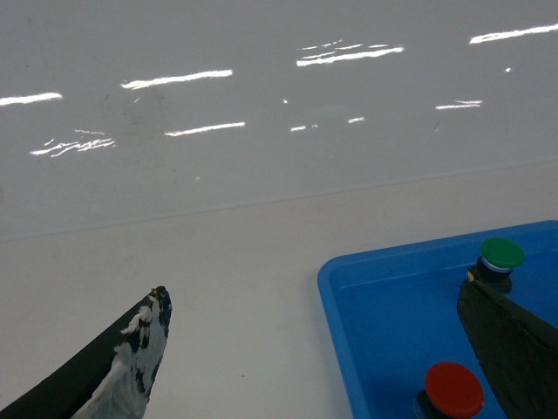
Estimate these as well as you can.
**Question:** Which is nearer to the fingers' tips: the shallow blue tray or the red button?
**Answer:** red button

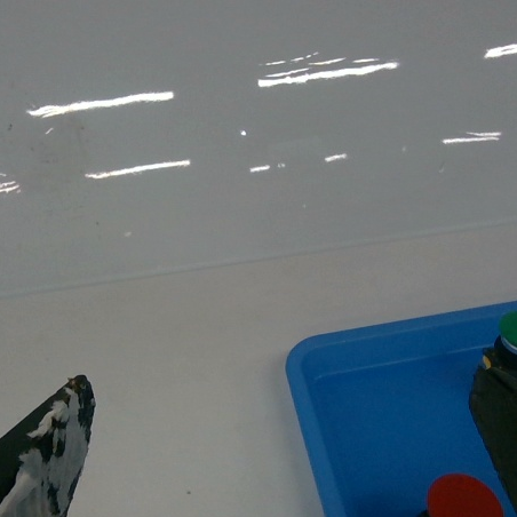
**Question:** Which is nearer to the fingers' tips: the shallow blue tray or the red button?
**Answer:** red button

